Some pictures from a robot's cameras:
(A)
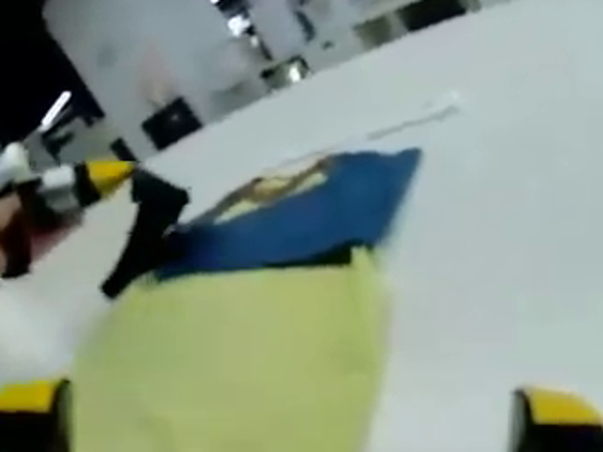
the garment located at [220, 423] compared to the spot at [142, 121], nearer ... The garment located at [220, 423]
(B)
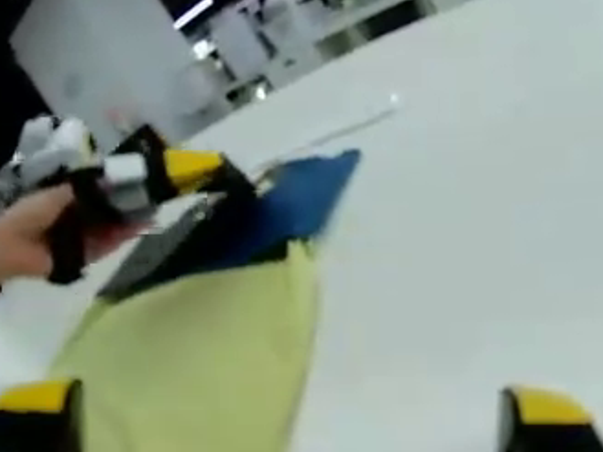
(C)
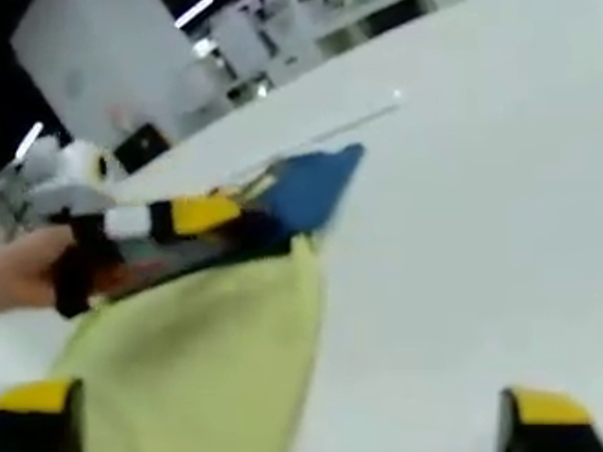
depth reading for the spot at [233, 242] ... 1 ft
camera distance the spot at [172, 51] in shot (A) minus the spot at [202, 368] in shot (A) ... 8 ft
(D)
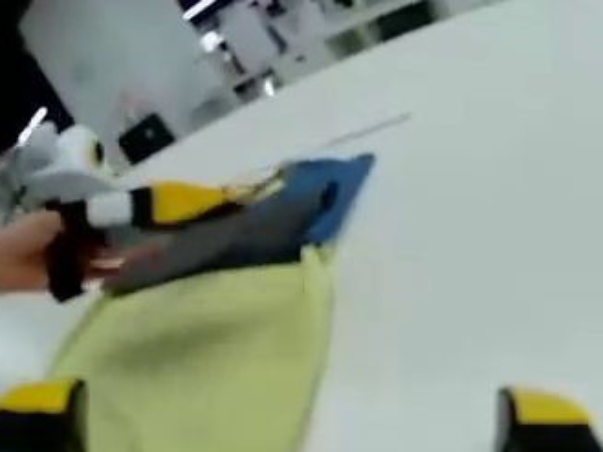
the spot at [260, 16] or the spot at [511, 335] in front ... The spot at [511, 335]
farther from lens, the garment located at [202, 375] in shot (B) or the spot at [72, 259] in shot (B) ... The spot at [72, 259] in shot (B)
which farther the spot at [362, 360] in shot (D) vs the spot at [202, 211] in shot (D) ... The spot at [202, 211] in shot (D)
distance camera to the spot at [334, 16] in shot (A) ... 7 ft
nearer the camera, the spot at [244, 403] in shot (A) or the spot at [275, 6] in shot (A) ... The spot at [244, 403] in shot (A)
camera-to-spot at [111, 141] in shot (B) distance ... 10 ft
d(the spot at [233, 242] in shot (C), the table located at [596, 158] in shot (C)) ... 1 ft
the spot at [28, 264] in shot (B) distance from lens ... 1 ft
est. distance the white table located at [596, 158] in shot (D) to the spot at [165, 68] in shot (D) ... 11 ft
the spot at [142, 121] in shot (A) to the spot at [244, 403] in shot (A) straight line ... 11 ft
